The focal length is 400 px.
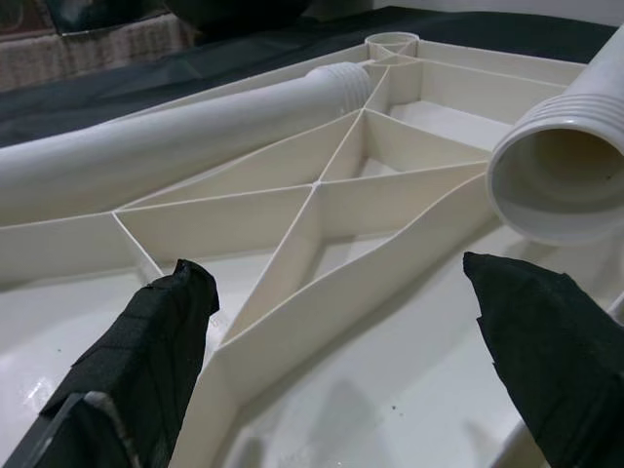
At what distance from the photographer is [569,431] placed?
6.5 cm

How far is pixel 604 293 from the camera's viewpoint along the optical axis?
0.15m

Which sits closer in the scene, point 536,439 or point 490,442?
point 536,439

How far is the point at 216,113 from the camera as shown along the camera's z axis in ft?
0.78

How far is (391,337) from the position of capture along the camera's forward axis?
150mm

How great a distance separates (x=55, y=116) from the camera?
15.82 inches

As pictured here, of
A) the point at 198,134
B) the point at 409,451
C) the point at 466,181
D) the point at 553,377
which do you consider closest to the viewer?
the point at 553,377

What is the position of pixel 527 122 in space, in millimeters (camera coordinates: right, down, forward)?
(76, -39, 143)

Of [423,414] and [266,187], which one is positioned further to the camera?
[266,187]

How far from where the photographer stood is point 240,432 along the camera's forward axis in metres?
0.12

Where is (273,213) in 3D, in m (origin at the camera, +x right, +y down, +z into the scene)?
(-0.022, -0.008, 0.195)

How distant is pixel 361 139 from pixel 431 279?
0.12 metres

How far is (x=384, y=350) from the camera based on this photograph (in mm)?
145

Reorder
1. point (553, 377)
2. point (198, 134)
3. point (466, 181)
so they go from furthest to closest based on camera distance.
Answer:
point (198, 134), point (466, 181), point (553, 377)

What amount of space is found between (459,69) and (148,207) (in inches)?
10.80

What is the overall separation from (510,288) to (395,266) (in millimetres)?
83

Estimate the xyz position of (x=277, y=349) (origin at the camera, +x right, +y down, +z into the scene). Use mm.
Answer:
(-14, 41, 135)

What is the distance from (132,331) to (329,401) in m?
0.08

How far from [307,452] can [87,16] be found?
0.98m

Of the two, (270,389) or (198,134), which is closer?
(270,389)

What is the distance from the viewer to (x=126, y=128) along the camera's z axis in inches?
8.57

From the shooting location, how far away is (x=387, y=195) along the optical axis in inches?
7.82

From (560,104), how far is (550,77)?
0.20 m
